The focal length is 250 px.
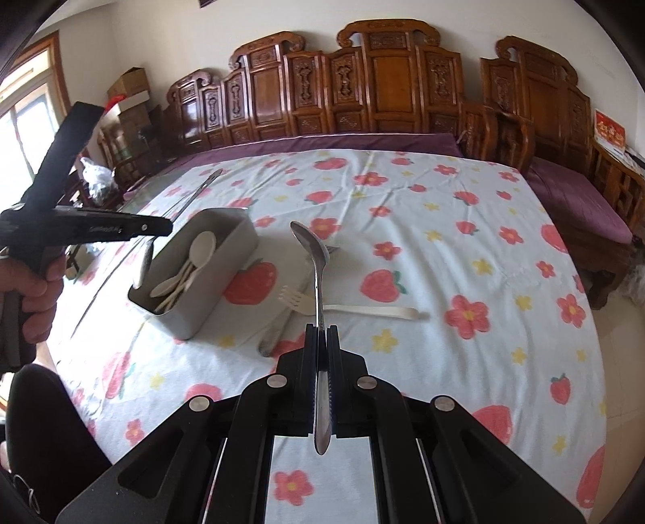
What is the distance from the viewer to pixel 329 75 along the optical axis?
98.6 centimetres

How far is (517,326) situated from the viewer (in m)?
0.207

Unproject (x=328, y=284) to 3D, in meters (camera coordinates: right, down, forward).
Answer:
(0.009, 0.015, 0.298)

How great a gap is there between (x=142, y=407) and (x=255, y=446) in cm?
28.0

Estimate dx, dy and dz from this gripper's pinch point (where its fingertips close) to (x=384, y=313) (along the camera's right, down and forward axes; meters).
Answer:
(0.067, 0.008, 0.127)

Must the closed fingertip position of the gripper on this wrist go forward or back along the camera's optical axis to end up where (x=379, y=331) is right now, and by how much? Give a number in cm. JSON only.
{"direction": "forward", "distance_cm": 11.3}

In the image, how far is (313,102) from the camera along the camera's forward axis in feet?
3.606

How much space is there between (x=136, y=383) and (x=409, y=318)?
34.2 cm

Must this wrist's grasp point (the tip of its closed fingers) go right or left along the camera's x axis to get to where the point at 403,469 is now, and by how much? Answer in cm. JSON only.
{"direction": "right", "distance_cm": 1.7}

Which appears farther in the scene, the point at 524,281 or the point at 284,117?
the point at 284,117

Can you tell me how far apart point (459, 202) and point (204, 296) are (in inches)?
16.86

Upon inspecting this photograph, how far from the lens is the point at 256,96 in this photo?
1.171 m

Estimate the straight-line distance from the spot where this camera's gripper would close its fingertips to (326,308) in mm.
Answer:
142

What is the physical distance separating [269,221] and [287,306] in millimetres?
189

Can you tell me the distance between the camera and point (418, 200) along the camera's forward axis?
0.396 m

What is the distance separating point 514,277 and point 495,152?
0.495 meters

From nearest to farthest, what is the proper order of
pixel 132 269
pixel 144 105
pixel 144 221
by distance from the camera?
pixel 144 221, pixel 132 269, pixel 144 105

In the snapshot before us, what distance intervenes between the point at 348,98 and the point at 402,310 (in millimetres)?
1200

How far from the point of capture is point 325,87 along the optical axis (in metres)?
1.029

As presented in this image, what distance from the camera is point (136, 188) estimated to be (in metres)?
1.267

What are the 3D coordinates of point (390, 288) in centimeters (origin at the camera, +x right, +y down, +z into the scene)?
(8.0, 1.9, 27.8)

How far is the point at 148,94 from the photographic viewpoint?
52.37 inches

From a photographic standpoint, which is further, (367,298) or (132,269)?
(132,269)

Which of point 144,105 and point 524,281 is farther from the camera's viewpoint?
point 144,105

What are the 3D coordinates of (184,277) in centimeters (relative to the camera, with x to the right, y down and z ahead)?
(-21.0, 0.8, 34.2)

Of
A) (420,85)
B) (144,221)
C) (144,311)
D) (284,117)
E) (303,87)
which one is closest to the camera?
(144,221)

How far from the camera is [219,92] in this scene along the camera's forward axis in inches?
47.91
